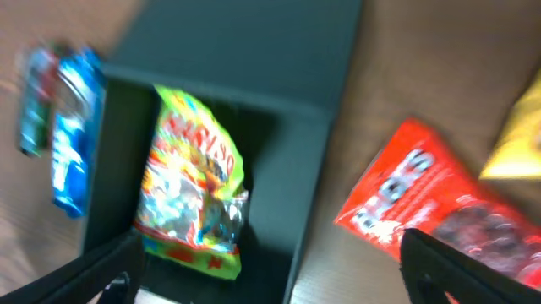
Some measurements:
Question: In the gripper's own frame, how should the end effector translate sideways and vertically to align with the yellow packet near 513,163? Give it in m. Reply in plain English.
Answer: To center the yellow packet near 513,163 on the tool axis, the gripper moves 0.191 m right and 0.026 m down.

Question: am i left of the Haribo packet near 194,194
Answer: no

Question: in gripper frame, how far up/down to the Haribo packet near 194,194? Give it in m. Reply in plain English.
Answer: For the arm to point straight at the Haribo packet near 194,194, its up/down shift in the tool frame is 0.080 m down.

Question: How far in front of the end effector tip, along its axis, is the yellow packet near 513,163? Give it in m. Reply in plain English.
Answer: Only counting the approach direction, the yellow packet near 513,163 is forward of the fingertip plane by 0.119 m.

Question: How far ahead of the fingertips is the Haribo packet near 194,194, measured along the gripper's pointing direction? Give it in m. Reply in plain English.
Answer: The along-axis distance from the fingertips to the Haribo packet near 194,194 works out to 0.154 m.

